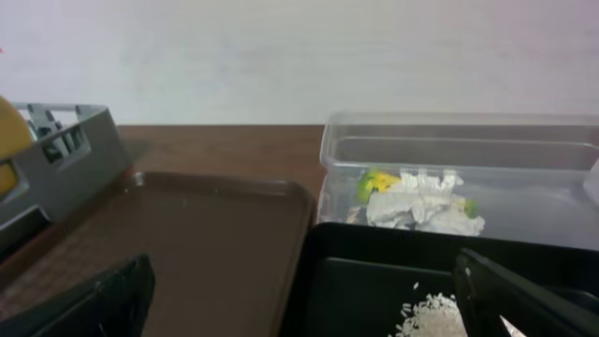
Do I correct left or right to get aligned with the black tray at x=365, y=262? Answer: right
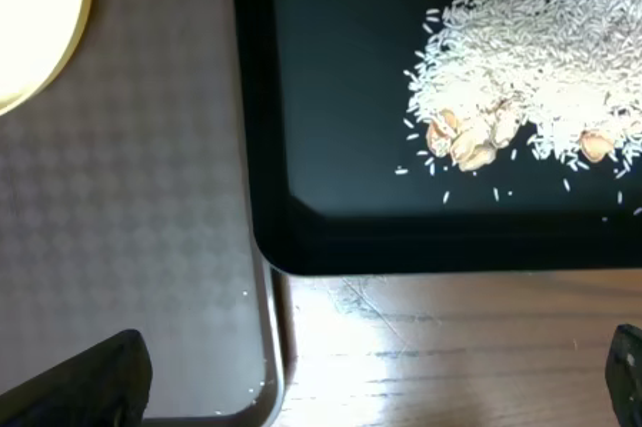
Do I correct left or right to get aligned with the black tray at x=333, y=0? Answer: left
